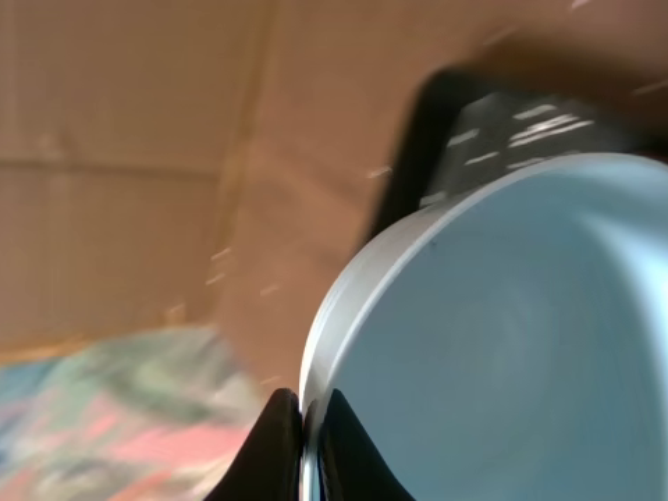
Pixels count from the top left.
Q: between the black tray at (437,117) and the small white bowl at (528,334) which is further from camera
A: black tray
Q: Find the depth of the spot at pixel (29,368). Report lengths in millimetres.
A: 477
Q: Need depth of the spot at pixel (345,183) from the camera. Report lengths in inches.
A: 14.5
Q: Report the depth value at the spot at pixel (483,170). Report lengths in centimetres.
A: 26.9
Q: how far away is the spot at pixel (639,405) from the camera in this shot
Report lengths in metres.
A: 0.124
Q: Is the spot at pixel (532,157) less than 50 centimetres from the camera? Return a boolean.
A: true
